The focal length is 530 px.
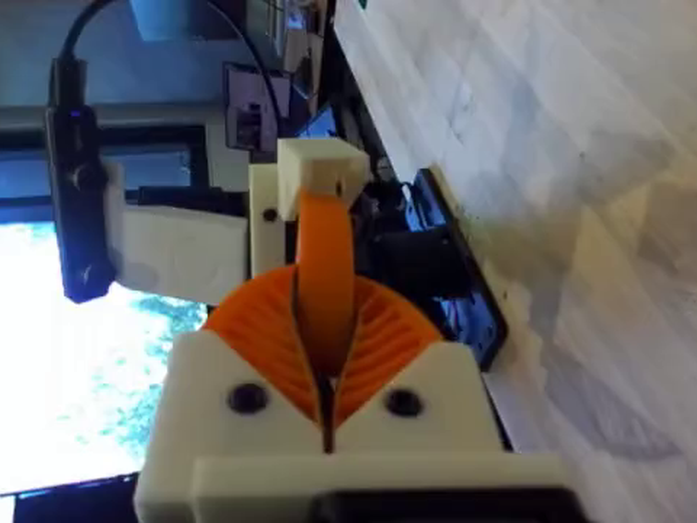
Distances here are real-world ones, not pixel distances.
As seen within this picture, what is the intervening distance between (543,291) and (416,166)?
244 mm

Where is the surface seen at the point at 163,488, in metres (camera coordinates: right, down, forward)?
(-0.036, 0.045, 0.103)

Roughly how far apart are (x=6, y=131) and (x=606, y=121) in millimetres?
3587

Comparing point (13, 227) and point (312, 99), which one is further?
point (13, 227)

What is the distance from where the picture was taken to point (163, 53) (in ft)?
9.720

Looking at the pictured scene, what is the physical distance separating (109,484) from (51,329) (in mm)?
1161

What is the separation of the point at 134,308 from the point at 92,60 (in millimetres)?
1416

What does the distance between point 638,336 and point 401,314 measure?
0.609 feet

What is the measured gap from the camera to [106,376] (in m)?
2.671

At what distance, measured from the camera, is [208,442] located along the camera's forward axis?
0.377 ft

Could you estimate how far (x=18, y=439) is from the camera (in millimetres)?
2406

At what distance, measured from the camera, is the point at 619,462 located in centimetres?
31.4

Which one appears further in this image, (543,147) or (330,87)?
(330,87)

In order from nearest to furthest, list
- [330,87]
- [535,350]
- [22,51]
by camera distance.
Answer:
[535,350] < [330,87] < [22,51]

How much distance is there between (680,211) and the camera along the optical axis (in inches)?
10.18

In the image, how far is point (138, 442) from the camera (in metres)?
2.551

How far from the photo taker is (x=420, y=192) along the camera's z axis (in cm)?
53.6

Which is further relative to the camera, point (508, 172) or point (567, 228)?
point (508, 172)

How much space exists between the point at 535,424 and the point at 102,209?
0.334m

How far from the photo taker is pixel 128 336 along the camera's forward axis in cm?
281.1

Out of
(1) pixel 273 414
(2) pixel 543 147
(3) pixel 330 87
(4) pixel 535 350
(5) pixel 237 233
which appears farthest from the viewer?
(3) pixel 330 87

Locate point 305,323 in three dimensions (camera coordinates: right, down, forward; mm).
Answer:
(-14, 19, 167)

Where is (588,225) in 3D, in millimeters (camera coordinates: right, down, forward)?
(141, -21, 320)
